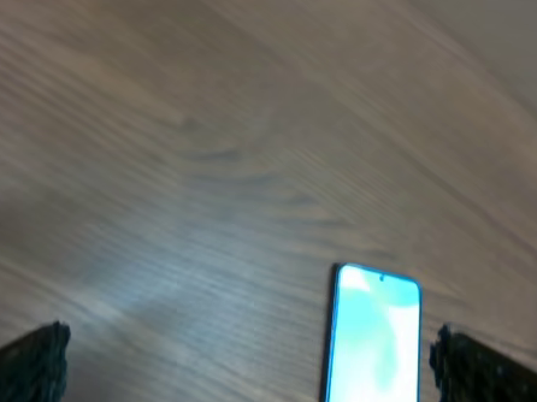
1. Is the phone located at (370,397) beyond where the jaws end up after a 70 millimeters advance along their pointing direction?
yes
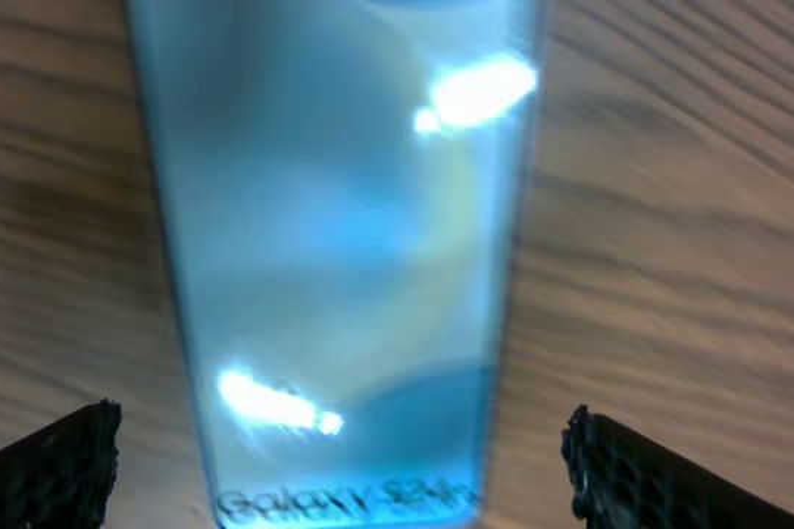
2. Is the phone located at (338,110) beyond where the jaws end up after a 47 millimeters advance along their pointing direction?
no
